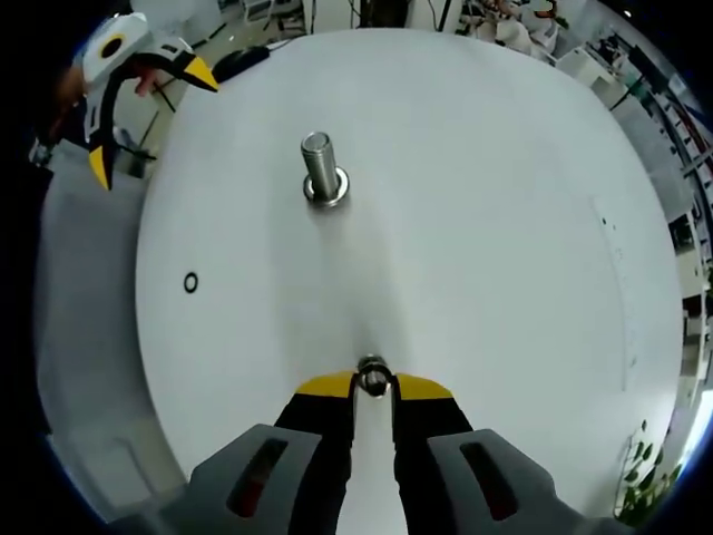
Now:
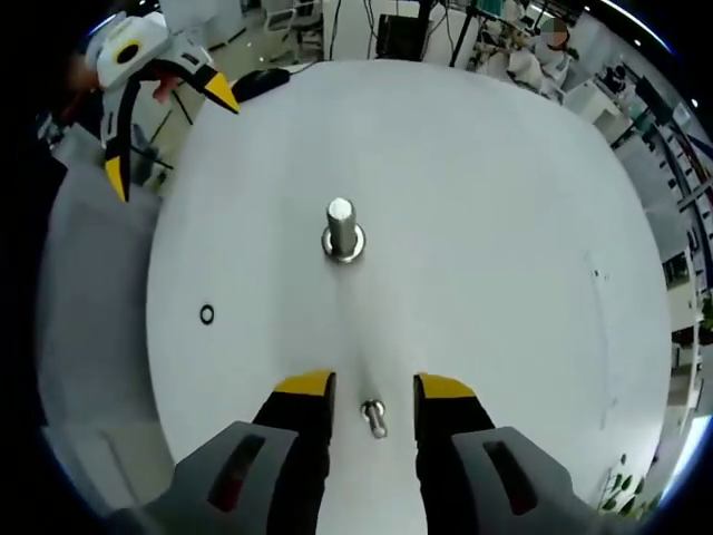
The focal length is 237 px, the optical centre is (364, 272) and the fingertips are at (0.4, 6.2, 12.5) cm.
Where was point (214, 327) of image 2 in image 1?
[198, 295]
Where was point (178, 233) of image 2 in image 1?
[165, 210]
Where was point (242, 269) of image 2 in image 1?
[225, 231]
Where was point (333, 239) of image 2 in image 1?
[314, 182]
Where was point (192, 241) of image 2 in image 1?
[177, 215]
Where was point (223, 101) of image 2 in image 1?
[202, 82]
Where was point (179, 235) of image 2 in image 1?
[166, 212]
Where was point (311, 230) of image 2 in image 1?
[294, 182]
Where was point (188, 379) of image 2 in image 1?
[177, 357]
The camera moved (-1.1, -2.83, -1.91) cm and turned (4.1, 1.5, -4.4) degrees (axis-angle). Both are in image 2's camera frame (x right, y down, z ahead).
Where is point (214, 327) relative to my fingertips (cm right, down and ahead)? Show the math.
Same point in image 1: (198, 295)
Lens distortion: too large to triangulate
Depth by eye: about 18.1 cm
Right of the camera: about -13.7 cm
Down from the camera: about 5.0 cm
From the fingertips = (right, down, depth) - fingertips = (-13.7, 5.0, 18.1) - (0.4, 6.2, 12.5) = (-14.1, -1.2, 5.6) cm
Between the fingers? no
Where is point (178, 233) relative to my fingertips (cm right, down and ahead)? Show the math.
Same point in image 1: (165, 210)
Lens distortion: too large to triangulate
Depth by eye: about 20.5 cm
Right of the camera: about -21.1 cm
Down from the camera: about -4.4 cm
From the fingertips = (right, down, depth) - fingertips = (-21.1, -4.4, 20.5) - (0.4, 6.2, 12.5) = (-21.5, -10.6, 8.0) cm
Between the fingers? no
